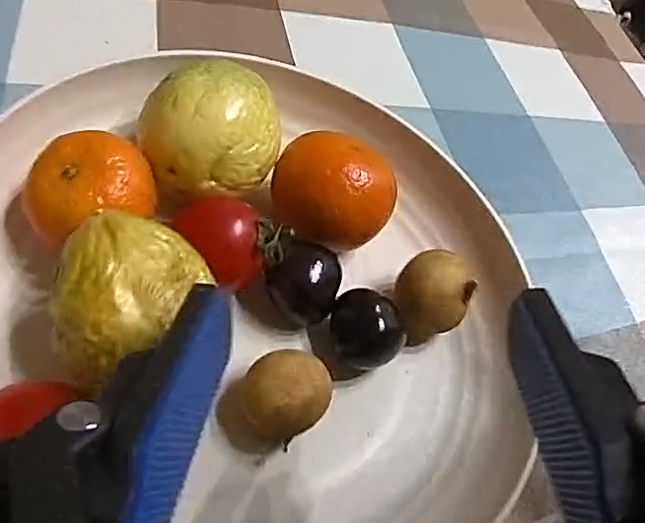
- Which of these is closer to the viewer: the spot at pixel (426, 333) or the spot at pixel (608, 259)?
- The spot at pixel (426, 333)
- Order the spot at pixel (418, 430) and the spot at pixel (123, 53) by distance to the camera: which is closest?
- The spot at pixel (418, 430)
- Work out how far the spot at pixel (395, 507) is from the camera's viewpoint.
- 20 centimetres
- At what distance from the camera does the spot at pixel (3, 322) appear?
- 19 centimetres
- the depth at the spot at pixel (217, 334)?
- 11 centimetres
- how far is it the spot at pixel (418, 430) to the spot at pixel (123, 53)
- 22 centimetres
